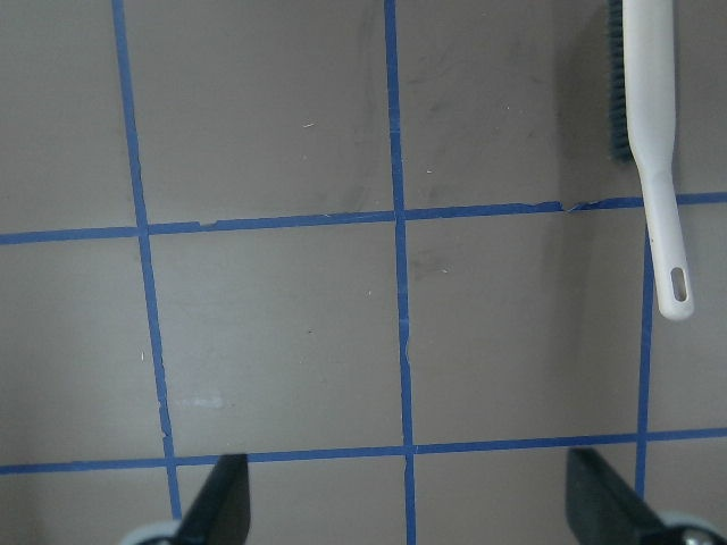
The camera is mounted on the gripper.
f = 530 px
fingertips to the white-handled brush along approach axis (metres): 0.281
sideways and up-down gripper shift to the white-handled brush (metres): right by 0.208, up by 0.231
